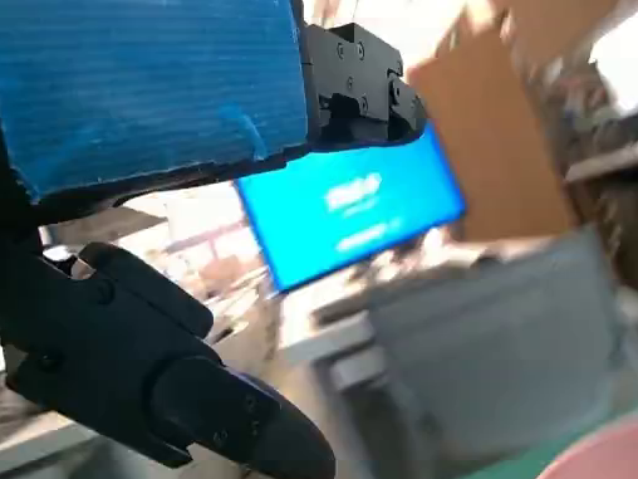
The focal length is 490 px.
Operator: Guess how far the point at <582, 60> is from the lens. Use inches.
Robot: 117.1 in
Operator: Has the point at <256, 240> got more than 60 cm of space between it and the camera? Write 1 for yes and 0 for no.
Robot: 1
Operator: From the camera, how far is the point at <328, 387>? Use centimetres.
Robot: 128.0 cm
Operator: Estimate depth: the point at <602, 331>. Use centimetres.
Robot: 92.7 cm
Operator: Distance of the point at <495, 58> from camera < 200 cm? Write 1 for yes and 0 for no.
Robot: 0
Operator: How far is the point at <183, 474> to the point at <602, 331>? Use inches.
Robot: 52.6 in
